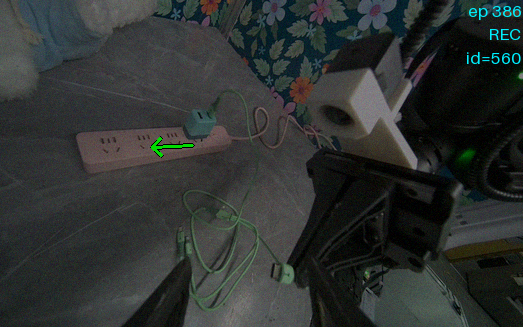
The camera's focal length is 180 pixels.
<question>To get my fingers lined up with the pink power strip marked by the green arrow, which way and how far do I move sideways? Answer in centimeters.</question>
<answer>14.8 to the left</answer>
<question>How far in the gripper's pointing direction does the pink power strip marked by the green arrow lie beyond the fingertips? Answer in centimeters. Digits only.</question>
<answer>18.9</answer>
